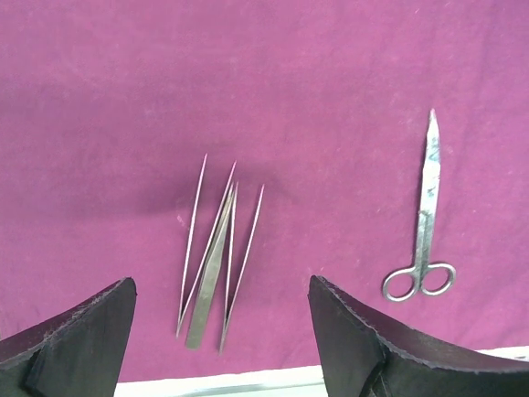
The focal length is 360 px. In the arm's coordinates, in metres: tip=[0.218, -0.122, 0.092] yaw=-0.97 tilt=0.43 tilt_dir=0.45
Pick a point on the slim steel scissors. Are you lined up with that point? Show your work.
Slim steel scissors: at (422, 265)
Where the gripper would land: (218, 211)
Offset right in the picture: about 0.143 m
Offset up in the picture: about -0.045 m
Picture right, in the arm's axes = (cos(yaw), sin(yaw)) = (cos(-0.97), sin(-0.97)) = (0.565, -0.825)
Picture up, in the arm's axes = (-sin(yaw), cos(yaw)) = (0.825, 0.565)
Move = offset right * picture right + offset up * picture up = 0.143 * (0.565, -0.825) + (-0.045) * (0.825, 0.565) = (0.044, -0.143) m
New position = tip + move = (0.218, -0.122) + (0.044, -0.143) = (0.262, -0.265) m
Distance to move = sqrt(0.044^2 + (-0.143)^2) = 0.150 m
Lined up (within 0.02 m)? 0.150 >= 0.02, so no
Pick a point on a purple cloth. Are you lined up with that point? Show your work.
Purple cloth: at (87, 107)
Where the gripper would land: (218, 211)
Offset right in the picture: about -0.070 m
Offset up in the picture: about 0.062 m
Picture right, in the arm's axes = (cos(yaw), sin(yaw)) = (cos(-0.97), sin(-0.97)) = (0.565, -0.825)
Picture up, in the arm's axes = (-sin(yaw), cos(yaw)) = (0.825, 0.565)
Move = offset right * picture right + offset up * picture up = -0.070 * (0.565, -0.825) + 0.062 * (0.825, 0.565) = (0.012, 0.093) m
New position = tip + move = (0.218, -0.122) + (0.012, 0.093) = (0.230, -0.029) m
Distance to move = sqrt(0.012^2 + 0.093^2) = 0.094 m
Lined up (within 0.02 m)? 0.094 >= 0.02, so no
